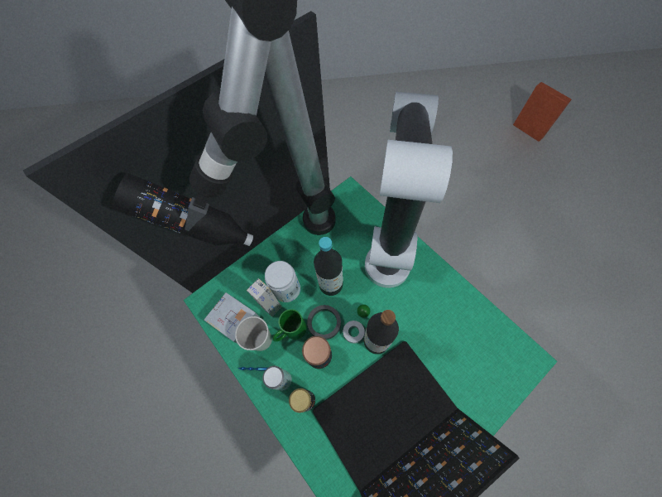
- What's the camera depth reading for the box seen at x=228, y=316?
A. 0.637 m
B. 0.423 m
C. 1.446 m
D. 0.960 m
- D.
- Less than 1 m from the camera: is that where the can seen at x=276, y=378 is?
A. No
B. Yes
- B.
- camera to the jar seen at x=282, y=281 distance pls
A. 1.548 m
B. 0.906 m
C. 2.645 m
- B.
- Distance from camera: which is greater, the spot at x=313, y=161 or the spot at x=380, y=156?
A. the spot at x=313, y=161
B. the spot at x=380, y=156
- B.
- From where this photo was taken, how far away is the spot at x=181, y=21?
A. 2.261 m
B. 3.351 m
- A.
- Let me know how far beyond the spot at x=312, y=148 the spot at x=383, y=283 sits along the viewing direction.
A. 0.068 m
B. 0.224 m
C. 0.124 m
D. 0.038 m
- B.
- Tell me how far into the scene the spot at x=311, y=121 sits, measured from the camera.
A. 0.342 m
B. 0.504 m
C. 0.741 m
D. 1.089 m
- D.
